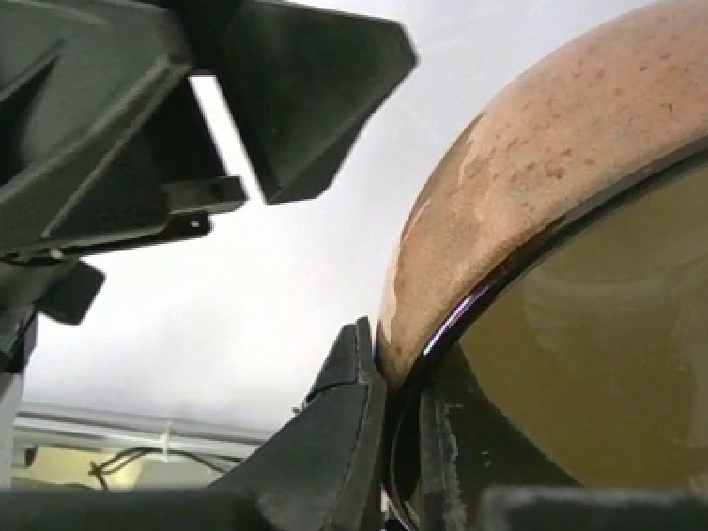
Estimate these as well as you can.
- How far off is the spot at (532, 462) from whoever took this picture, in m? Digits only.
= 0.081
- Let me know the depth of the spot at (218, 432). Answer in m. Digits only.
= 0.823
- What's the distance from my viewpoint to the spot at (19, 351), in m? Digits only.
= 0.370
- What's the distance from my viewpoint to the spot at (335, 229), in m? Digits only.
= 0.690
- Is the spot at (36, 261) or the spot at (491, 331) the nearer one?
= spot at (491, 331)
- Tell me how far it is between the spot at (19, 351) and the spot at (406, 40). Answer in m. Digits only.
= 0.253
